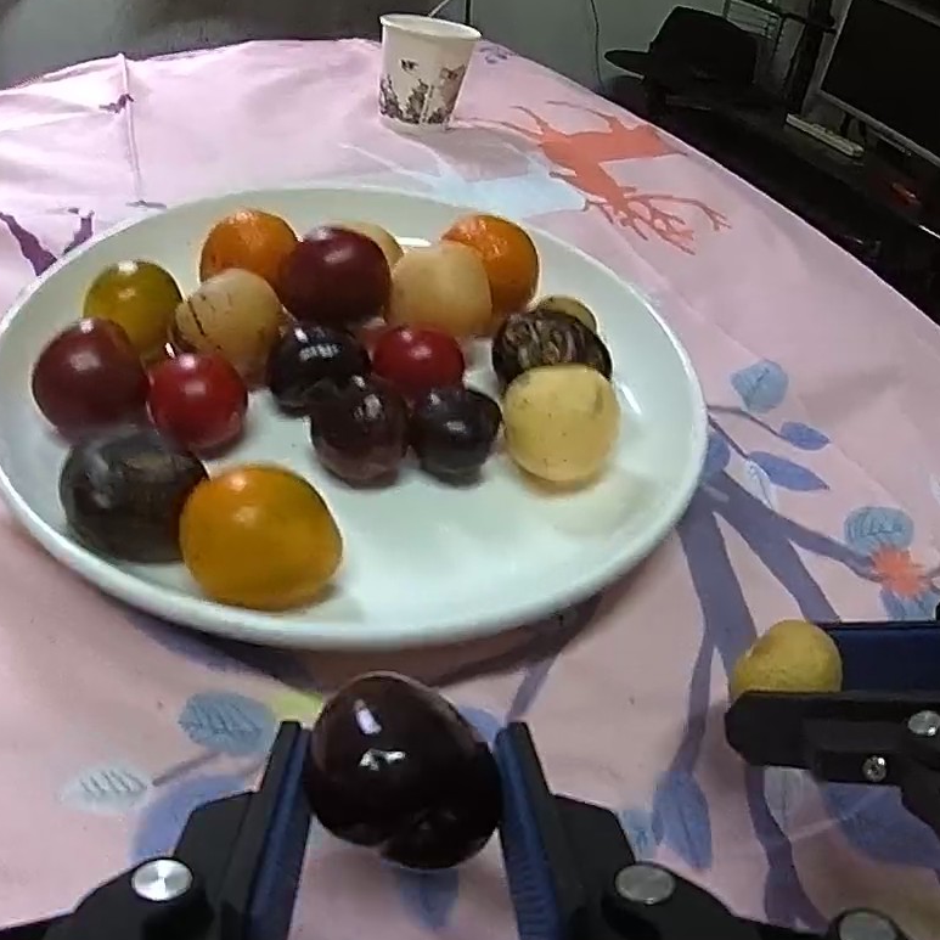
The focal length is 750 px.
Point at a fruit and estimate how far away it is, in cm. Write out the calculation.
Pixel: (262, 544)
Edges: (192, 573), (326, 506)
Span in the image = √((326 - 192)² + (573 - 506)²) = 150 px
Actual span ≈ 3.8 cm
Depth = focal length · actual span / span in the image = 750 · 3.8 / 150 = 19.0 cm
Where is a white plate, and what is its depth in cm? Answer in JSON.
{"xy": [444, 561], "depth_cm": 22.2}
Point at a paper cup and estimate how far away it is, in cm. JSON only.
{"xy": [423, 55], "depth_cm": 42.9}
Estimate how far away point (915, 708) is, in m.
0.12
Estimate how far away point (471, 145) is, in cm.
46.3
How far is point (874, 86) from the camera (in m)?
1.05
